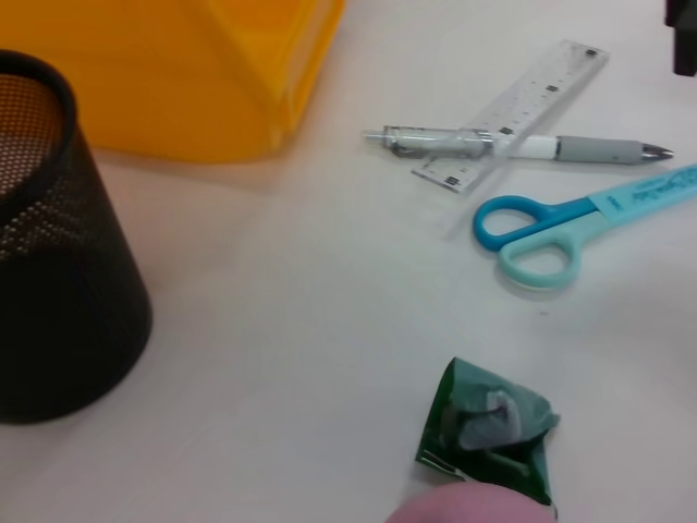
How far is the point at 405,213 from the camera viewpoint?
1.008ft

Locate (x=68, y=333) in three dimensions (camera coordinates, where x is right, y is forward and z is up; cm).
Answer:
(-9.0, 22.0, -2.3)

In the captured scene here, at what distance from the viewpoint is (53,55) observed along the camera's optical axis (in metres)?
0.285

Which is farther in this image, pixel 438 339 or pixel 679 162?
pixel 679 162

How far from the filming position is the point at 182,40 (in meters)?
0.259

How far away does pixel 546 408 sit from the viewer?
0.234 meters

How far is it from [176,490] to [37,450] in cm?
5.4

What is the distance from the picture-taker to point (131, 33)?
26.4cm

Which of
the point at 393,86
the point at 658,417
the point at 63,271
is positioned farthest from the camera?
the point at 393,86

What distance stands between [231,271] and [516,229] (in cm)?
12.9

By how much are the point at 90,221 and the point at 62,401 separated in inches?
2.83

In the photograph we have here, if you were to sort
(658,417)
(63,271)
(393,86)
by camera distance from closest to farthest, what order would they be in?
(63,271) < (658,417) < (393,86)

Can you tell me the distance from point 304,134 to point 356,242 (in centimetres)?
7.8

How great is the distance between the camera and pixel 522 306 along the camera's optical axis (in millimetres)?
273

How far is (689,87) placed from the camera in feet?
1.192

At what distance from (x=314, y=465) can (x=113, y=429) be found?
0.074m

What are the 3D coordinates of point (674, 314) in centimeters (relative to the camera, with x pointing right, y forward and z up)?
(13.5, 27.1, -2.0)

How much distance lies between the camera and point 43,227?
0.619 feet

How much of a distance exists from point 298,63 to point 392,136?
59 mm

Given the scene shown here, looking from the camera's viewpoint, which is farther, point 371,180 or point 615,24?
point 615,24

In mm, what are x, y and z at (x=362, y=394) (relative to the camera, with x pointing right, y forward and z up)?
(8, 249, -49)

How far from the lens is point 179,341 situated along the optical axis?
10.40 inches

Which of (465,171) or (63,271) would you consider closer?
(63,271)
